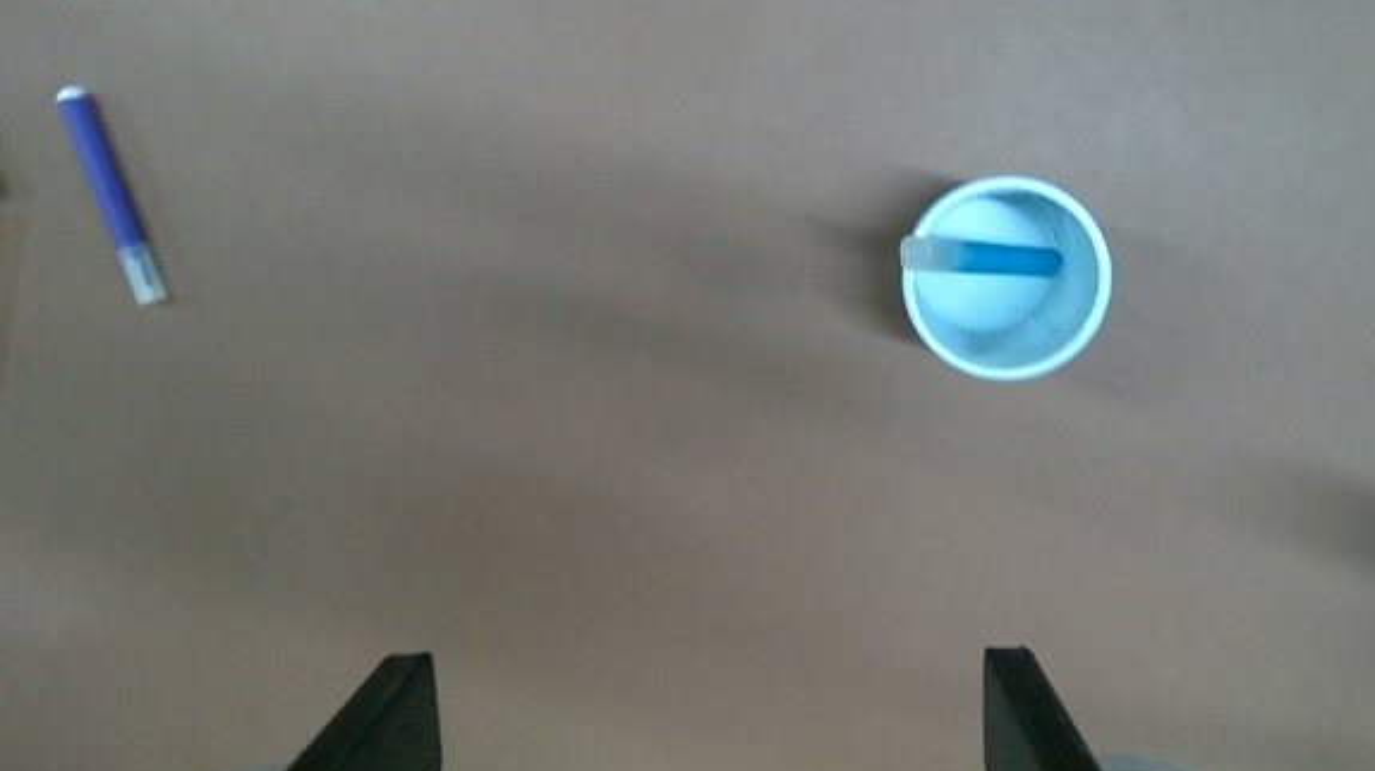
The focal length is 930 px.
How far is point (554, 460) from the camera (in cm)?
55.6
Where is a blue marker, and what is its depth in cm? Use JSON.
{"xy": [77, 106], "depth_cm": 54.0}
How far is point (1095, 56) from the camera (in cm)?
47.3
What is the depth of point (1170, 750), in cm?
53.9
